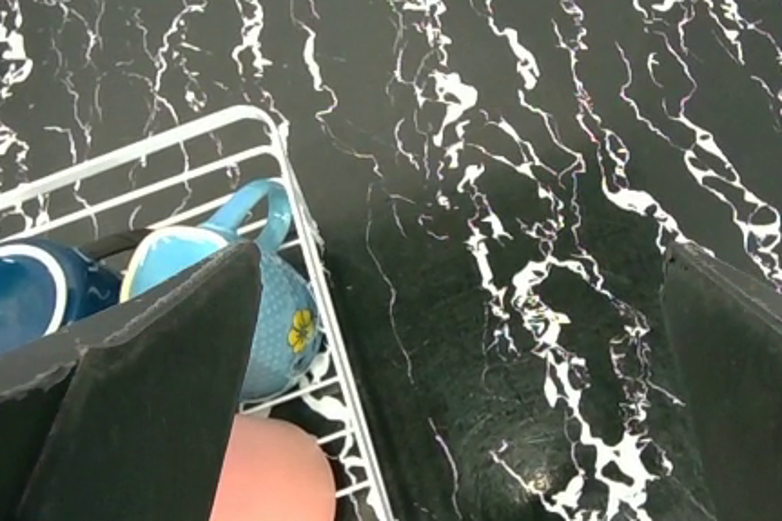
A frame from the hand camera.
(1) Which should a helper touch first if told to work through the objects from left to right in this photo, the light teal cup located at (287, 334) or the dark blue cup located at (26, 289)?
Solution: the dark blue cup
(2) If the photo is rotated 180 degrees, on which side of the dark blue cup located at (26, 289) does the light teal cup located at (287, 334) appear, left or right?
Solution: left
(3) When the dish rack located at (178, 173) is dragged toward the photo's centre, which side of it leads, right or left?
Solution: right
